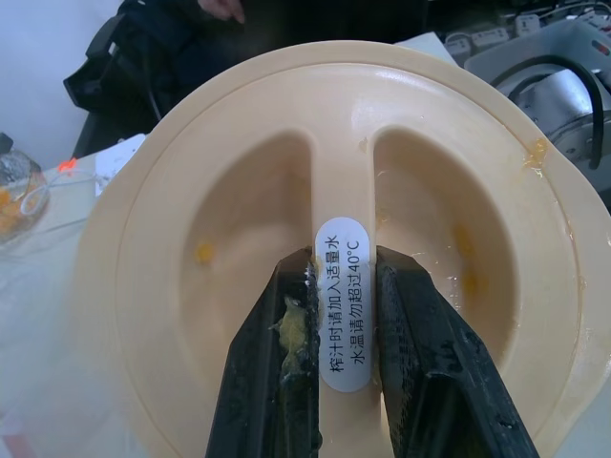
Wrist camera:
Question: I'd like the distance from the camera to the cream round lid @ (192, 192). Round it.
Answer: 10 centimetres

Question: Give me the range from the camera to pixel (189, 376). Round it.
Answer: 10 centimetres

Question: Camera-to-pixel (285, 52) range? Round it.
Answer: 11 centimetres

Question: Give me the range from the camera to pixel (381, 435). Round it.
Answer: 9 centimetres

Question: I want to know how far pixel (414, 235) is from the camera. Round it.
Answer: 12 centimetres

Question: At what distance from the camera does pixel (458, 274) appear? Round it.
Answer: 12 centimetres

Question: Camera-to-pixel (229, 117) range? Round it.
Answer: 11 centimetres

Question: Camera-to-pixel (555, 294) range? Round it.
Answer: 10 centimetres

